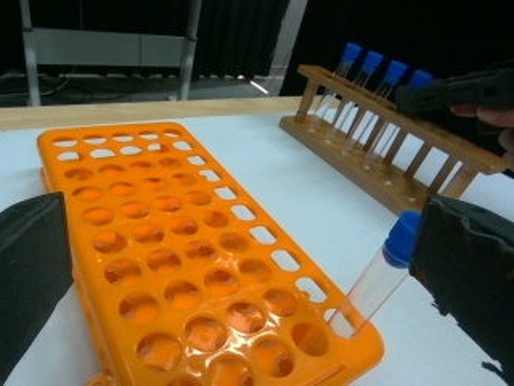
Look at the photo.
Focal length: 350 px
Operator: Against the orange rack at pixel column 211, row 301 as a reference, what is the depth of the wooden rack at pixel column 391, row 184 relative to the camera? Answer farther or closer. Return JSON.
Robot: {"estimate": "farther"}
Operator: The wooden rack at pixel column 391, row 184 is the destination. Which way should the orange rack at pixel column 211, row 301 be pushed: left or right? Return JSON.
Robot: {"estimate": "right"}
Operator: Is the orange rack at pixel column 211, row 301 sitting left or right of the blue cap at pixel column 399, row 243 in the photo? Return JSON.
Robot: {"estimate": "left"}
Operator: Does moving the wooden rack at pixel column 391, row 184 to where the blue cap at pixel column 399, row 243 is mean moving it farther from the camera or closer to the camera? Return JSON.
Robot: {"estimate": "closer"}
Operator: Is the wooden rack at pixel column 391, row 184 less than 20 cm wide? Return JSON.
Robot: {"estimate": true}
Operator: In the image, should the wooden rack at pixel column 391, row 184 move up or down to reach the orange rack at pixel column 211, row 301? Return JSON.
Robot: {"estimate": "down"}
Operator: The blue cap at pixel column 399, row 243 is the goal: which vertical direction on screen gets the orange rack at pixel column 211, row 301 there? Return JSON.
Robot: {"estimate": "up"}
